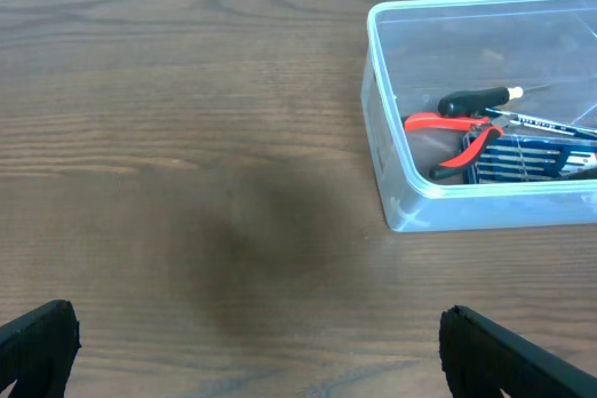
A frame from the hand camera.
Estimate how much forward motion is left before the fingertips come level with the container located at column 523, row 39. I need it in mm.
305 millimetres more.

In the wrist camera, up or down from the end effector centerline, how far is the container, in mm?
You need 50 millimetres up.

How far must the arm move sideways so the gripper is aligned with the container, in mm?
Estimate: 248 millimetres to the right.

